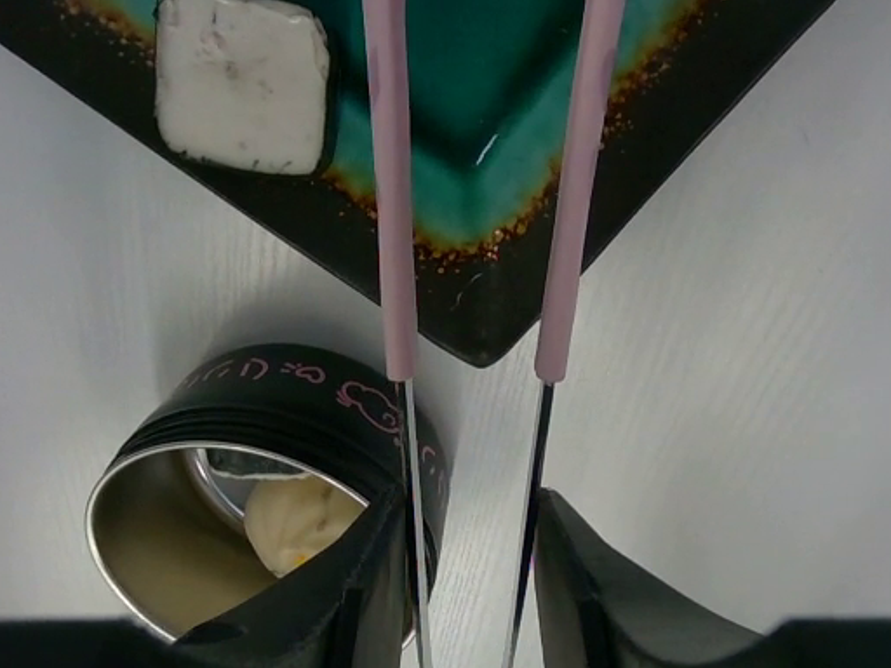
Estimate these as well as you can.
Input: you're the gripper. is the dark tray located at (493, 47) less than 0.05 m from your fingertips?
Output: no
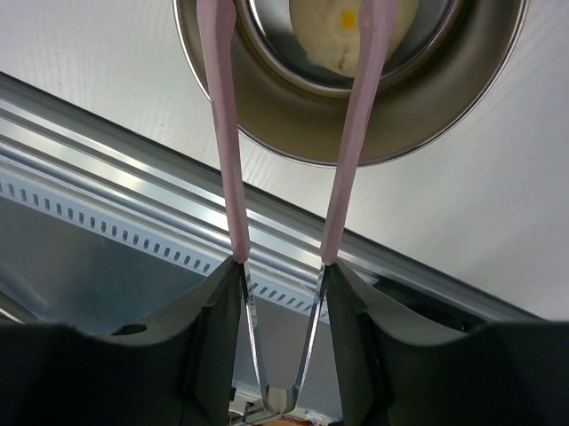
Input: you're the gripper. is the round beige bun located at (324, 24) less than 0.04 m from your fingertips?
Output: no
